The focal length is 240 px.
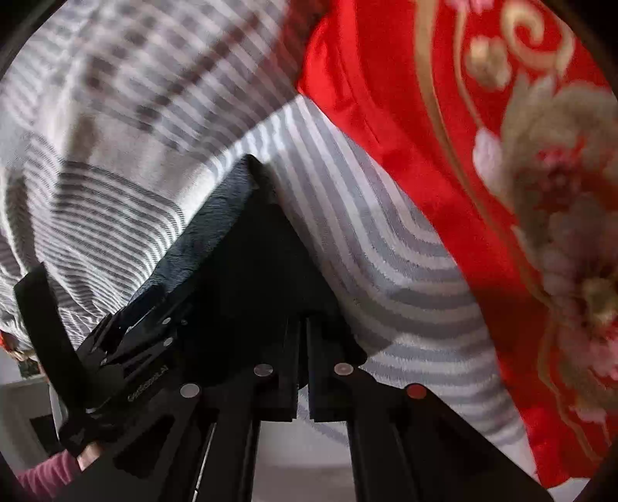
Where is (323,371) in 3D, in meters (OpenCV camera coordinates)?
(0.007, 0.039, 0.078)

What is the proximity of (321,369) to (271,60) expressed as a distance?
0.570 ft

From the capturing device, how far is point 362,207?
12.9cm

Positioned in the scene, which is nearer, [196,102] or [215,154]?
[196,102]

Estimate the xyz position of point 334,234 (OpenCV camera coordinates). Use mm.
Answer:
(18, -16, 137)

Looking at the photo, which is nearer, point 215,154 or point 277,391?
point 277,391

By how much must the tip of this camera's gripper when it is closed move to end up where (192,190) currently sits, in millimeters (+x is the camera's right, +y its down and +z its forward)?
(-91, -95, 42)

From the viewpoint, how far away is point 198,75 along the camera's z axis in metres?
0.102

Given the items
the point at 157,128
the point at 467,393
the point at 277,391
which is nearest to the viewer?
the point at 277,391

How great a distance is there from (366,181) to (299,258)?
59 mm

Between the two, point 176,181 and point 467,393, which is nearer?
point 467,393

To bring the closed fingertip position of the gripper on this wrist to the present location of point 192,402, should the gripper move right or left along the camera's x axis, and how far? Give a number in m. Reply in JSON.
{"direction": "left", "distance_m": 0.033}

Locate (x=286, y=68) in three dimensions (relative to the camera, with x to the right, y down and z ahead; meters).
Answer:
(-0.012, -0.131, 0.120)

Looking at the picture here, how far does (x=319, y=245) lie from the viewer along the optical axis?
141 mm

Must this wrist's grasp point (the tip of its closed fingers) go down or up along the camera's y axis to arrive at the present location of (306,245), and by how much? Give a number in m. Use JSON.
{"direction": "up", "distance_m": 0.047}

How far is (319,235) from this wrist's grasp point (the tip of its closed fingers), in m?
0.055

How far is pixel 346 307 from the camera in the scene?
0.443ft

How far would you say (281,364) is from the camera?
3.09 inches

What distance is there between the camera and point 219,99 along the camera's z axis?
0.413ft

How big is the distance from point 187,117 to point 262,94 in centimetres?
5.5

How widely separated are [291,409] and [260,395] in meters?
0.011

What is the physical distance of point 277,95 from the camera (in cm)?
13.7

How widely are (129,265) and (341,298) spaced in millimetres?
238

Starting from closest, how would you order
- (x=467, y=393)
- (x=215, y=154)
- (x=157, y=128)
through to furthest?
(x=467, y=393)
(x=157, y=128)
(x=215, y=154)

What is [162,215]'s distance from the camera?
191 mm

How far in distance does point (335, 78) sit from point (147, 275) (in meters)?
0.257

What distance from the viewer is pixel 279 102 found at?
0.142 m
